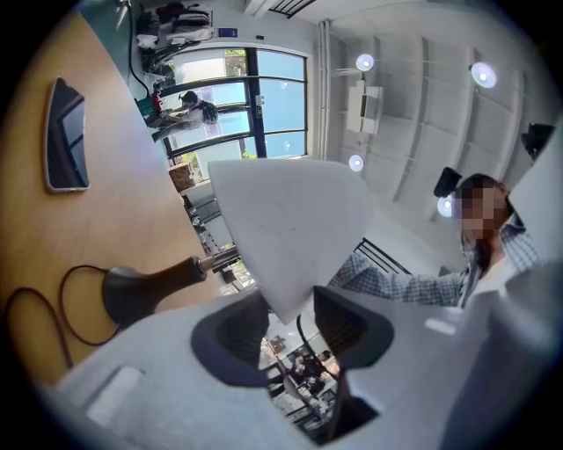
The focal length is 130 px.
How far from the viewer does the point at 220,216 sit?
3683 millimetres

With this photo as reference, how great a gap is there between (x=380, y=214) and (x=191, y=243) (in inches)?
219.56

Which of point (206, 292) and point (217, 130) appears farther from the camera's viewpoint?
point (217, 130)

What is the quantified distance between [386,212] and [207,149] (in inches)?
234.94

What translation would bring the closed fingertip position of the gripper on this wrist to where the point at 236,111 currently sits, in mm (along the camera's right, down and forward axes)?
(-1252, -2855, 2447)

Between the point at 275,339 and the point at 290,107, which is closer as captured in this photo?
the point at 290,107

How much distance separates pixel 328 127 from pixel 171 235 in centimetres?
477.1

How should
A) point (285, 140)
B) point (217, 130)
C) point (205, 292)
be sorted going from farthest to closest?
point (285, 140) > point (217, 130) > point (205, 292)

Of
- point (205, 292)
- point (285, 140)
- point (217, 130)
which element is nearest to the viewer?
point (205, 292)

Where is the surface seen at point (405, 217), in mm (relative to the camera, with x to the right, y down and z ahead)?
(4060, -234, 3644)

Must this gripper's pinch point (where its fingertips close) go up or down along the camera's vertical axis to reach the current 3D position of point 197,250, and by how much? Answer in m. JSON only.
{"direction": "down", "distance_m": 0.065}

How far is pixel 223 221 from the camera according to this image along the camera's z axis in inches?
150.78

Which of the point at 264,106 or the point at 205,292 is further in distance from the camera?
the point at 264,106

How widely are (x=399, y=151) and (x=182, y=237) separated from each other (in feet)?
16.99

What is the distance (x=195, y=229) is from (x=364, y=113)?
5371 millimetres

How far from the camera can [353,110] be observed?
292.2 cm

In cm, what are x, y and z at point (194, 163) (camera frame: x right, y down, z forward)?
(-232.2, -155.7, 278.1)

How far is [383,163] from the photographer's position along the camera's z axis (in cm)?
360.0

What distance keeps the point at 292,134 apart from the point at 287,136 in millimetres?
214

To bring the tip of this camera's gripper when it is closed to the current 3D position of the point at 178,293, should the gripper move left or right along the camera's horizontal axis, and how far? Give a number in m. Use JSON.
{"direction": "left", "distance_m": 0.258}

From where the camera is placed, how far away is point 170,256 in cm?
27.3

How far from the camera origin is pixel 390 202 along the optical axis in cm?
392.2

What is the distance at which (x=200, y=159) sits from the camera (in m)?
2.81

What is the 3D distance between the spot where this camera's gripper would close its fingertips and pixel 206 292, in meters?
0.47

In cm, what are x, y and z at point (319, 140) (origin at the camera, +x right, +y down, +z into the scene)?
(113.1, -288.6, 400.9)

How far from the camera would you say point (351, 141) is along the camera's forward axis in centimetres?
403.5

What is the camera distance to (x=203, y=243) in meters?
3.58
